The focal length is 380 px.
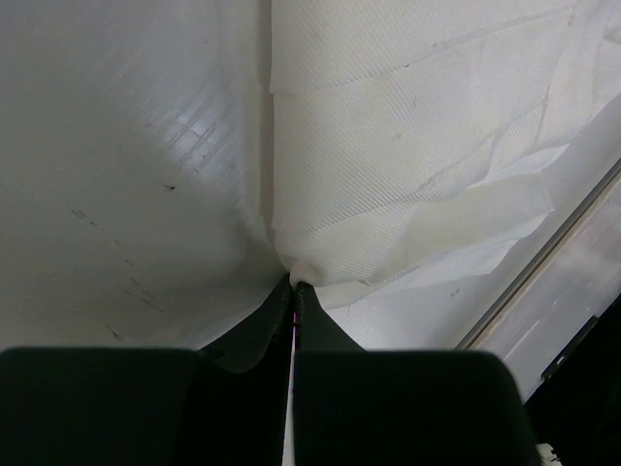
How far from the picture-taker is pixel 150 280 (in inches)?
4.39

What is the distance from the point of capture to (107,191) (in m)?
0.092

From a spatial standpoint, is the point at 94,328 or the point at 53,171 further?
the point at 94,328

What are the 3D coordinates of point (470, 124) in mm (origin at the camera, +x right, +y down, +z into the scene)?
(66, -47, 158)

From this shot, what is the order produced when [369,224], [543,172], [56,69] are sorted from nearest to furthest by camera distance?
[56,69] < [369,224] < [543,172]

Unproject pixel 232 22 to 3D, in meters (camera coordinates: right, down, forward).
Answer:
(-0.018, -0.050, 0.088)

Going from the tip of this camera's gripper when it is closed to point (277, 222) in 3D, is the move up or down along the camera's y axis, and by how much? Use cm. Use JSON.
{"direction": "up", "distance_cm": 2.1}

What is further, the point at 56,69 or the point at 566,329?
the point at 566,329

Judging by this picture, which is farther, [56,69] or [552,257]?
[552,257]

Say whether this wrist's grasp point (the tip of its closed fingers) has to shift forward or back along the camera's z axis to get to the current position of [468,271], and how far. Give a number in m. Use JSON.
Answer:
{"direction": "forward", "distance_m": 0.078}

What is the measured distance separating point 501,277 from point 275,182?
244 millimetres

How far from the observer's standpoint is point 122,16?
0.249 feet

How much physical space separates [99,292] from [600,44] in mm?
244

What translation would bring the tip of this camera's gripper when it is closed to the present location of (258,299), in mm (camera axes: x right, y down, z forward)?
(-14, 7, -5)

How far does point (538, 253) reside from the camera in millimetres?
322

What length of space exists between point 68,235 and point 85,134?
26mm

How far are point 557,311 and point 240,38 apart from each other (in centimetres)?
52.8

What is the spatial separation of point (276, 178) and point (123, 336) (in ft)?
0.222

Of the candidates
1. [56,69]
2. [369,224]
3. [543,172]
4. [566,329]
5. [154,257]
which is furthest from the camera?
[566,329]

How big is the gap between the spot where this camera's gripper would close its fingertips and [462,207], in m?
0.092

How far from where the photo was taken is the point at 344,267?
0.143 meters

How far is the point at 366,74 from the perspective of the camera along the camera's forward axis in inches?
4.53

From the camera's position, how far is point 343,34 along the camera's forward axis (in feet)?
0.342

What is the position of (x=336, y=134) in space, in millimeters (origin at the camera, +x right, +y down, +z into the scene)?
(8, -31, 118)

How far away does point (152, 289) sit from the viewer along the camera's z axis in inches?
4.48

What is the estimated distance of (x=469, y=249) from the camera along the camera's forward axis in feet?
0.648
